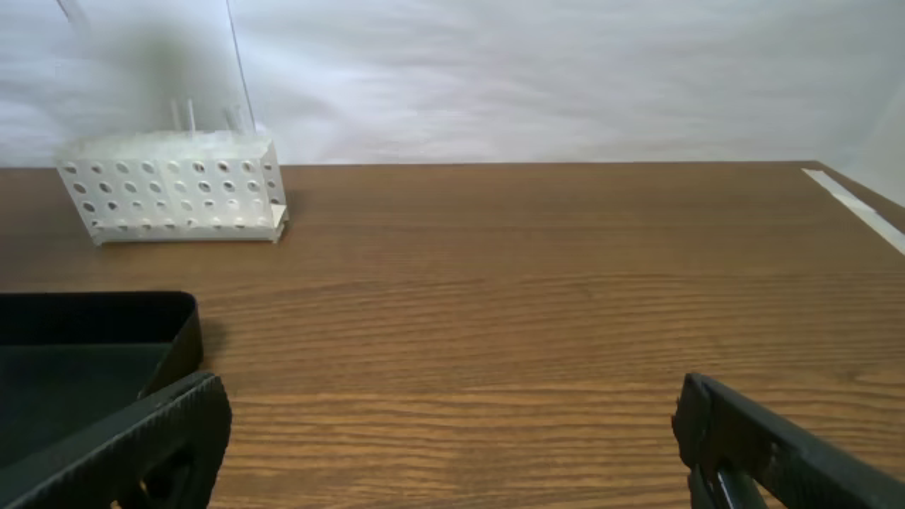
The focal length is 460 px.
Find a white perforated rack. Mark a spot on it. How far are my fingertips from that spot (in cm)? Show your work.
Where the fingertips would meet: at (454, 396), depth ≈ 9.8 cm
White perforated rack: at (171, 184), depth ≈ 41.8 cm
Ahead = object depth - fingertip depth = 41.8 - 9.8 = 32.0 cm
Right of the fingertips ≈ -25.6 cm
Down from the fingertips ≈ -9.7 cm
Straight-line distance = sqrt(ahead^2 + right^2 + down^2) = sqrt(32.0^2 + (-25.6)^2 + (-9.7)^2) = 42.1 cm
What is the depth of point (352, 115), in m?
0.581
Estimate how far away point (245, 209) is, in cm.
43.5
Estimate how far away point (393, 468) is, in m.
0.263
